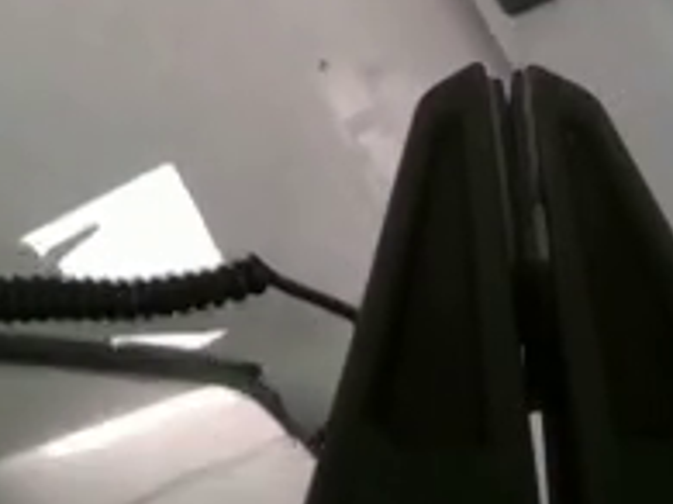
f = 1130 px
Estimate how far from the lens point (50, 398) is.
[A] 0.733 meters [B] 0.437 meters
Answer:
[B]
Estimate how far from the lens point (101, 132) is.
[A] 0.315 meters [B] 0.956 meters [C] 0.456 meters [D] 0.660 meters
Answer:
[D]
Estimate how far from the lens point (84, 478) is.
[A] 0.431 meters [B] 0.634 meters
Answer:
[A]
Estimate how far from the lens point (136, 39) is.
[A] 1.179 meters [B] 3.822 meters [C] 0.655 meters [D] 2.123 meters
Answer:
[C]
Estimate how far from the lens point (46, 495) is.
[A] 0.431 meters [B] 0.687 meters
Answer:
[A]
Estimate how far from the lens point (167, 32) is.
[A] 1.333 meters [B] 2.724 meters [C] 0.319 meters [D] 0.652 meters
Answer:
[D]
